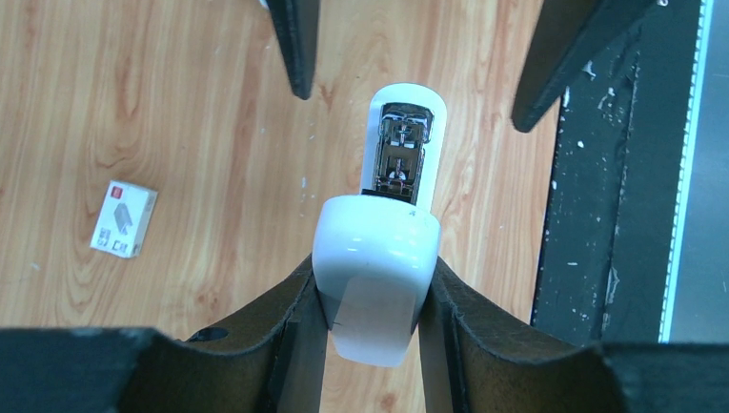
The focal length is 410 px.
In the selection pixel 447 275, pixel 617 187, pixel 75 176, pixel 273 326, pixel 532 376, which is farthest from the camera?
pixel 617 187

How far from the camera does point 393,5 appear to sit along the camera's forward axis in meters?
0.350

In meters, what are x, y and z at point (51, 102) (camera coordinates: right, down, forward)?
(-0.247, -0.082, 0.331)

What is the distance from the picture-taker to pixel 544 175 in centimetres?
35.7

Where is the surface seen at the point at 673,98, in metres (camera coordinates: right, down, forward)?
(0.280, -0.098, 0.361)

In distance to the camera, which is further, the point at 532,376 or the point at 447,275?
the point at 447,275

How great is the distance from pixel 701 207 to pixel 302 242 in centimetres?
36.1

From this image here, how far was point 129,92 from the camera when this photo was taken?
1.099ft

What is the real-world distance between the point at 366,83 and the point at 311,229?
13.1cm

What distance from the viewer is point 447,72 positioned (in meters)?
0.353

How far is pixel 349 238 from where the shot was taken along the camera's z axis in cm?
8.7

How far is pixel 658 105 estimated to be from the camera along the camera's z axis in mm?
360

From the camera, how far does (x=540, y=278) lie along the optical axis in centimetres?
35.7

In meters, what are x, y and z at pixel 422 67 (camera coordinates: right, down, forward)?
(0.050, -0.119, 0.351)

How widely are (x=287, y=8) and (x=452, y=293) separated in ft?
0.300

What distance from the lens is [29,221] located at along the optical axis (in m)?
0.329

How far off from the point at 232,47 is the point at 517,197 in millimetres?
272

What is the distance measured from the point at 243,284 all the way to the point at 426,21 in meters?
0.270

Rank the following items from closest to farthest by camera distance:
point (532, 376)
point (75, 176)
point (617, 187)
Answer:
point (532, 376)
point (75, 176)
point (617, 187)

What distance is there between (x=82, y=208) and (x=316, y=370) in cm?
31.5

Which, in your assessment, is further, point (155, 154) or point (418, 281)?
point (155, 154)

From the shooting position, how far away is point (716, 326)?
0.363 metres

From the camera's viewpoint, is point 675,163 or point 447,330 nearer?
point 447,330
